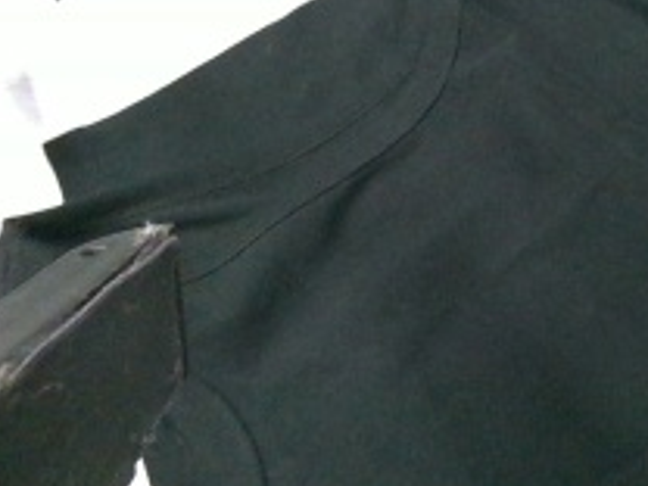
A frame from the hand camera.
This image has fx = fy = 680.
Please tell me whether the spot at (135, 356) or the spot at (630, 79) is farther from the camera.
The spot at (630, 79).
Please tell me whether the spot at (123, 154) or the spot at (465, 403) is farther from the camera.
The spot at (123, 154).
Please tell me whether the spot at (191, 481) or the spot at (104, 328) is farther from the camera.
The spot at (191, 481).
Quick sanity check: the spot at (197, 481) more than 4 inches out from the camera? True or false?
True.
